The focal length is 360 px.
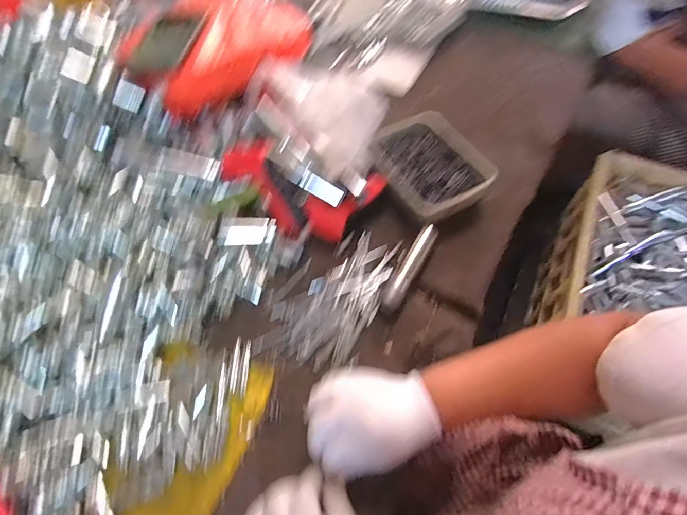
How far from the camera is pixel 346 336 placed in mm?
450

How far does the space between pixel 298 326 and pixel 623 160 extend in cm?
77.7

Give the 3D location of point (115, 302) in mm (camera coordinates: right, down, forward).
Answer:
(-268, 53, 427)

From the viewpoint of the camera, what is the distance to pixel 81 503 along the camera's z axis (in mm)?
377

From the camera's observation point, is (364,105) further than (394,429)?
Yes

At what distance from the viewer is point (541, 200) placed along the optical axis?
1.061 meters

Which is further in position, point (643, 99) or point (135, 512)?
point (643, 99)

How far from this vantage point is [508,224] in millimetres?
545

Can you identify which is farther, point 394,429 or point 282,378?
point 282,378

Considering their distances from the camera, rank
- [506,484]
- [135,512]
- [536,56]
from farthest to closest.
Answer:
[536,56]
[506,484]
[135,512]

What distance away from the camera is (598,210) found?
72.6 centimetres

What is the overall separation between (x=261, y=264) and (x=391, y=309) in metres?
0.186

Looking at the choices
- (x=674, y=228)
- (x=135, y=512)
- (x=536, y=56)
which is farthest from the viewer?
(x=536, y=56)

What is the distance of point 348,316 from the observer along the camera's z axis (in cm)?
46.3

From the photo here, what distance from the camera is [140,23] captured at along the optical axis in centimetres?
64.5

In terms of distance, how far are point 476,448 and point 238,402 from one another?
0.314 metres

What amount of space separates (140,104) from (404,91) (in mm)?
472

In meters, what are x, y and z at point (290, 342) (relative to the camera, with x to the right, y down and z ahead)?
(-0.066, 0.107, 0.455)

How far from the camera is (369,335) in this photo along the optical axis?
1.479ft

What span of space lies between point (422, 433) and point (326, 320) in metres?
0.176

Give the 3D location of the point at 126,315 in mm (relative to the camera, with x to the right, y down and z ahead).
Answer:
(-258, 69, 430)

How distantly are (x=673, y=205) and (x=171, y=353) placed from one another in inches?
35.69

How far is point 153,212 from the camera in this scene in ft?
1.564
